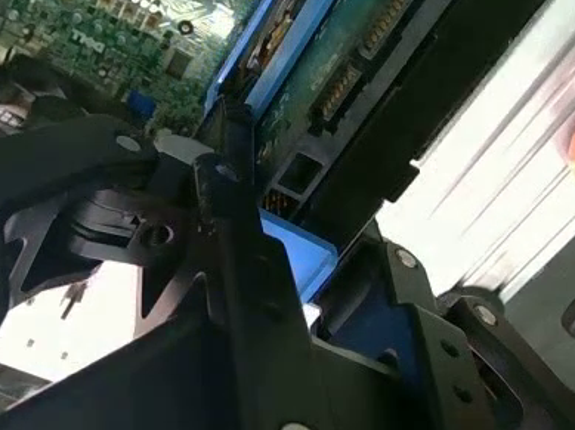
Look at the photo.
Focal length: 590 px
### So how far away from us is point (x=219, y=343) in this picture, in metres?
0.076 m

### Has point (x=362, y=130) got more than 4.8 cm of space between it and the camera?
yes

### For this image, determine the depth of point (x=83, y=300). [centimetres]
57.5 cm

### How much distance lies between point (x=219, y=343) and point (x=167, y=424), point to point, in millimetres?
13 mm

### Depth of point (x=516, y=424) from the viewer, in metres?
0.107 m

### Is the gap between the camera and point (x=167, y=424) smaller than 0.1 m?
yes

